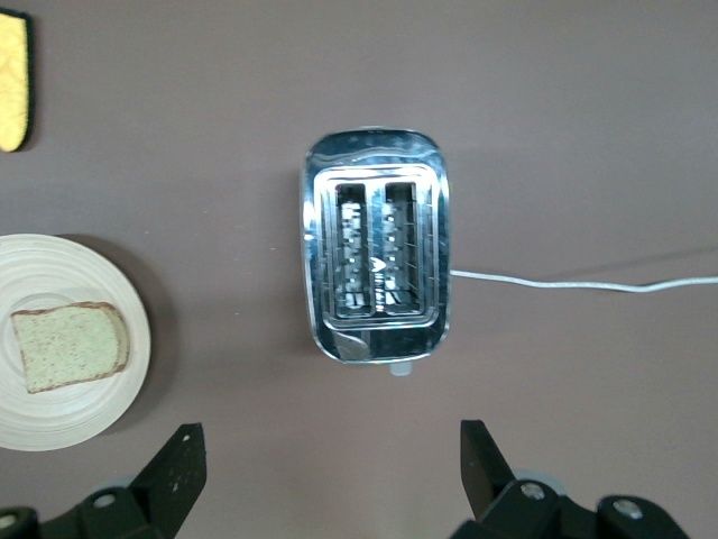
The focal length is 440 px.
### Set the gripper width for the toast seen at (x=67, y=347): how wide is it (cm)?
15.1 cm

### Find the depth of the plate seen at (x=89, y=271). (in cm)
59.3 cm

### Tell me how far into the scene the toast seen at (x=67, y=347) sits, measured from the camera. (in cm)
60.8 cm

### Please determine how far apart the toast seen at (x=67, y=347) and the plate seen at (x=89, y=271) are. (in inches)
4.6 in

